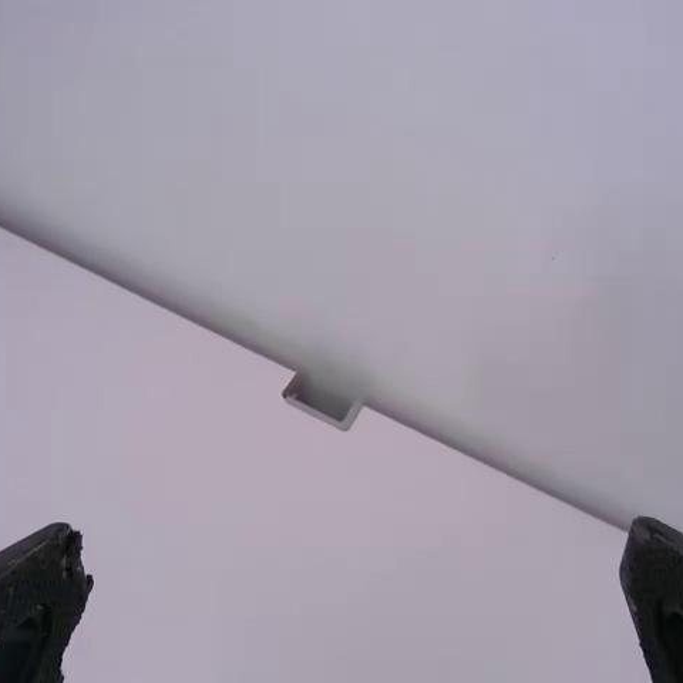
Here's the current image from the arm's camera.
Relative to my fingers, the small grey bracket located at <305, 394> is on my left.
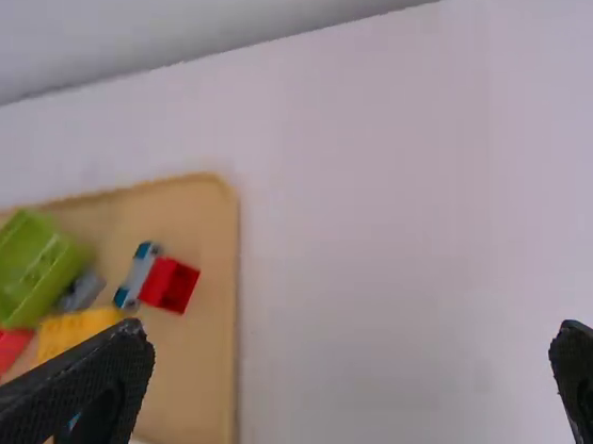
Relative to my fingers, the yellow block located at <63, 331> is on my left.
